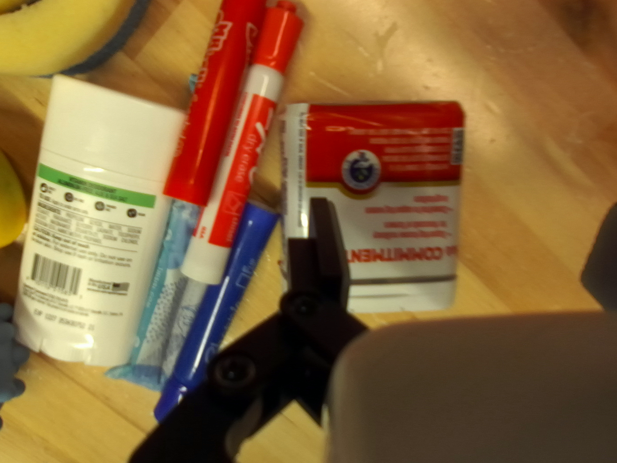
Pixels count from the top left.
distance the red-and-white pack at (396, 210) and point (51, 36)

Best guess: 14.0 centimetres.

distance point (580, 220) and point (366, 320)

Best guess: 11.6 centimetres.

distance point (524, 328) and point (90, 353)

Best guess: 17.2 centimetres.

distance point (562, 68) and point (167, 203)

Best guess: 18.8 centimetres.

